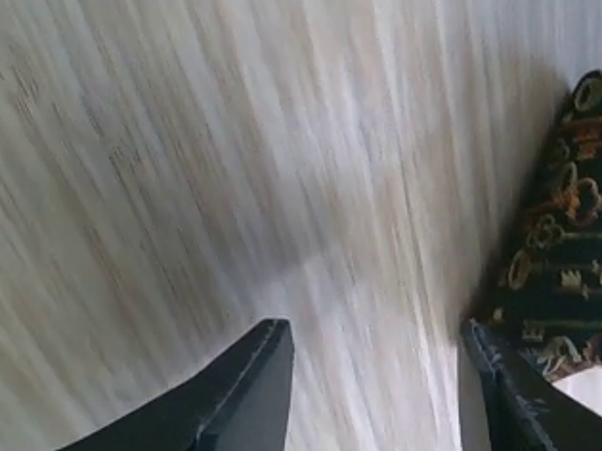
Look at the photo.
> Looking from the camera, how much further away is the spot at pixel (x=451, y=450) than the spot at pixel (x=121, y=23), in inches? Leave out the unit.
4.6
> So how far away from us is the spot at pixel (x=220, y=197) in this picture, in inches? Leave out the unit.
5.6
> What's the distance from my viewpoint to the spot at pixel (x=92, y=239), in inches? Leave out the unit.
5.1
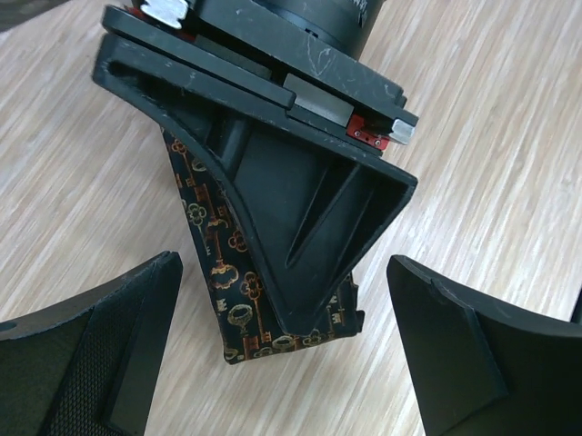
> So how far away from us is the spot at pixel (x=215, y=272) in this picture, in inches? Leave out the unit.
5.8
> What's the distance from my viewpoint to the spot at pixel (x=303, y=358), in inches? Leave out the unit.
7.5
